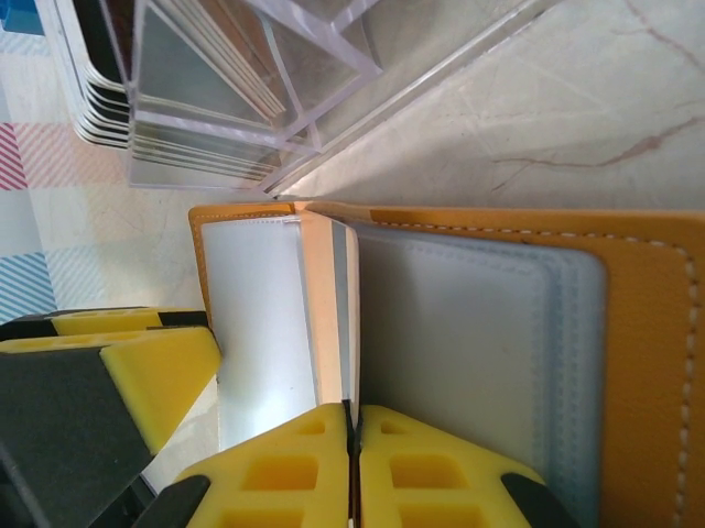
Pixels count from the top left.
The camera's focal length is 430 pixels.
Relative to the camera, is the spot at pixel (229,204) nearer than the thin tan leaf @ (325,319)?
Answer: Nope
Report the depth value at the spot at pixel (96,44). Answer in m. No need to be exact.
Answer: Looks like 0.06 m.
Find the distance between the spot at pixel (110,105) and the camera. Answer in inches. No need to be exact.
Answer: The depth is 3 in.
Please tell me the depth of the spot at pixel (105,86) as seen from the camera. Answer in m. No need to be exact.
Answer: Around 0.07 m.
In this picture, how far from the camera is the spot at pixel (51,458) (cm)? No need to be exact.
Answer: 11 cm from the camera.
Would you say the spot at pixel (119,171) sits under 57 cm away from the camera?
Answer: Yep
